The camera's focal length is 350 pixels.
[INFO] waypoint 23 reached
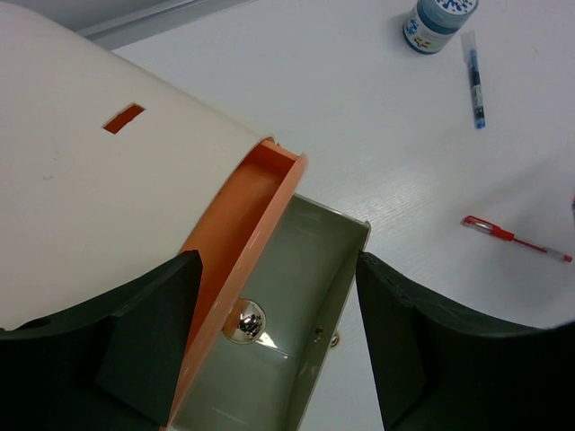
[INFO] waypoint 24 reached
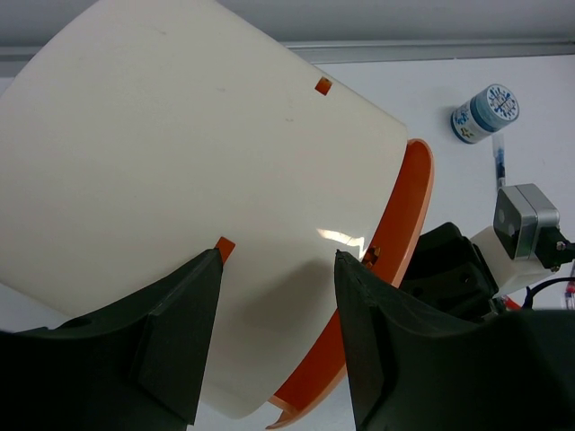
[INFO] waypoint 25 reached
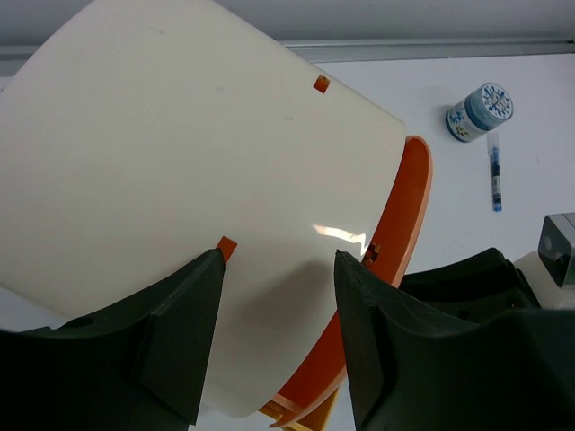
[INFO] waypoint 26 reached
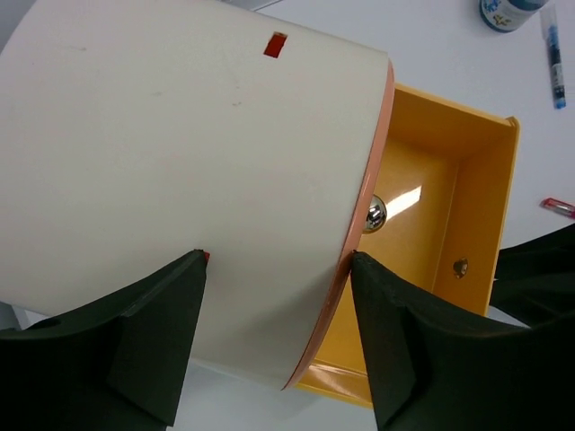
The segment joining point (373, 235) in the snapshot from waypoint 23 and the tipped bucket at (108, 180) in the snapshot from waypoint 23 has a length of 12.7 in.
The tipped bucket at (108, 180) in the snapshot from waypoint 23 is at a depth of 5.8 in.
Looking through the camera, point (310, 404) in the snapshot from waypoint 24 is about 7.1 in away.
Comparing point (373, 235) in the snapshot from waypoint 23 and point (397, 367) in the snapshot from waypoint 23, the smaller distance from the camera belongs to point (397, 367) in the snapshot from waypoint 23.
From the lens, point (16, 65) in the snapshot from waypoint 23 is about 6.0 in away.
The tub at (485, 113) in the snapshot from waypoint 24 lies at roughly 20.0 in from the camera.
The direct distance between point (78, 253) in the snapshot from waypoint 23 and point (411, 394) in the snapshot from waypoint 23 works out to 5.3 in.
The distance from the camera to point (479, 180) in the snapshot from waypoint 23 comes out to 17.6 in.
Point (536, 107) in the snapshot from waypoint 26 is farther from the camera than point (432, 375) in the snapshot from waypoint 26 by 15.1 in.
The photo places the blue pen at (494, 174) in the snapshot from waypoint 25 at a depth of 22.3 in.
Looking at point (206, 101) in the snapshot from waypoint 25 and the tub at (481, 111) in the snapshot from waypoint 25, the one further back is the tub at (481, 111) in the snapshot from waypoint 25.
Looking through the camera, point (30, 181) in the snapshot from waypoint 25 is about 5.6 in away.
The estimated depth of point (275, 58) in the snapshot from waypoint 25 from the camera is 7.0 in.
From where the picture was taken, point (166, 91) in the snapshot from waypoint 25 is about 6.2 in away.
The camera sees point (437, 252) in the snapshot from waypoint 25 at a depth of 19.2 in.
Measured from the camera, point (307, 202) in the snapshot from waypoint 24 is 6.5 in away.
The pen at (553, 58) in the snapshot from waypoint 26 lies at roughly 18.0 in from the camera.
